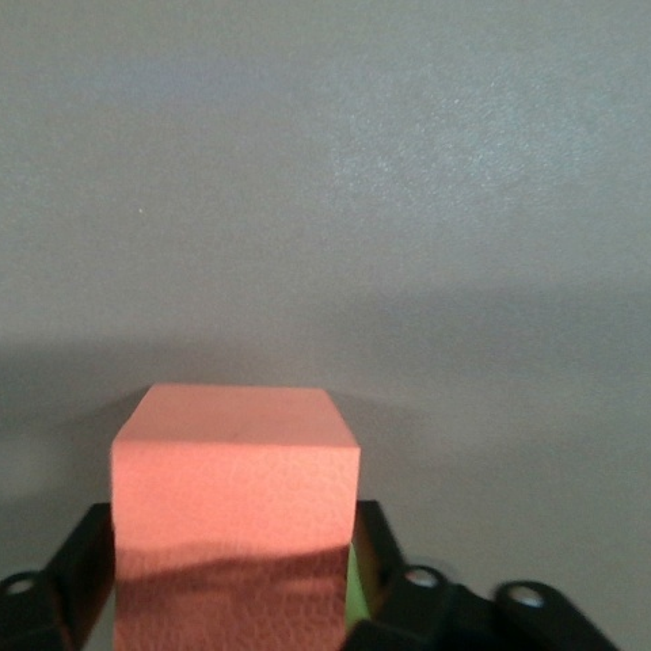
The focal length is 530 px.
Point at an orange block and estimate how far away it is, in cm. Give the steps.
Location: (233, 478)
Edges: (113, 517), (353, 517)
Apparent size = 353 - 113 = 240 px
Physical size ≈ 5.9 cm
Depth = focal length * physical size / apparent size = 530 * 5.9 / 240 = 13.0 cm
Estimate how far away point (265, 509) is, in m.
0.129
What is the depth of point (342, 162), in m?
0.177
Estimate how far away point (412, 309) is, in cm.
18.5
